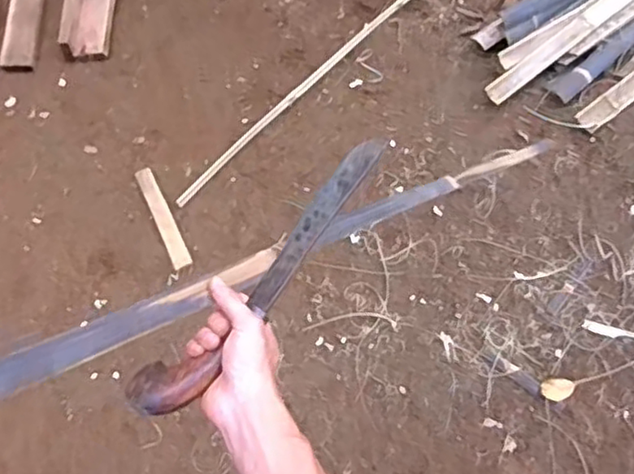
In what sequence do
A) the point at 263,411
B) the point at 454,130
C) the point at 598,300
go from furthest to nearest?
the point at 454,130, the point at 598,300, the point at 263,411

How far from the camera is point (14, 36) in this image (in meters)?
1.987

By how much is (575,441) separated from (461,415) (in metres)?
0.254

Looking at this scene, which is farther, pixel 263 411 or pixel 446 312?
pixel 446 312

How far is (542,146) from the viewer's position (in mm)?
1443

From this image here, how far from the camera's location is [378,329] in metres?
1.569

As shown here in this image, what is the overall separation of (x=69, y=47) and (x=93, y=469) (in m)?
1.219

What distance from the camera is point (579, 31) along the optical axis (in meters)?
1.841

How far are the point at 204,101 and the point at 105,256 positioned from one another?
1.757ft

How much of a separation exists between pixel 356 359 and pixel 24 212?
3.168ft

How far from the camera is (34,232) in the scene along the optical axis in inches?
67.78

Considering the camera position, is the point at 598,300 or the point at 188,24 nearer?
the point at 598,300

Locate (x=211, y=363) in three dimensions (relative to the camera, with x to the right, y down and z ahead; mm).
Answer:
(-93, 112, 574)

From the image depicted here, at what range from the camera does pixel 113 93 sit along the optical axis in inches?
75.33

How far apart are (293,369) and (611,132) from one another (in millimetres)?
1072

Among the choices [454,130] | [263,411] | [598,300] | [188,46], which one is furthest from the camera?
[188,46]

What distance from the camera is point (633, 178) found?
5.651 feet

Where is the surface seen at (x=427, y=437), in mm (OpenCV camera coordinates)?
(248, 449, 1452)

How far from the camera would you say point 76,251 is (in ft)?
5.620

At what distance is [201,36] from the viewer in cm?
201.3

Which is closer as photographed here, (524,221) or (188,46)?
(524,221)

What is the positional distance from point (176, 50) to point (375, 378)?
3.808 ft

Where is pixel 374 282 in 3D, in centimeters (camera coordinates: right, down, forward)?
(14.4, 11.3, 163.5)
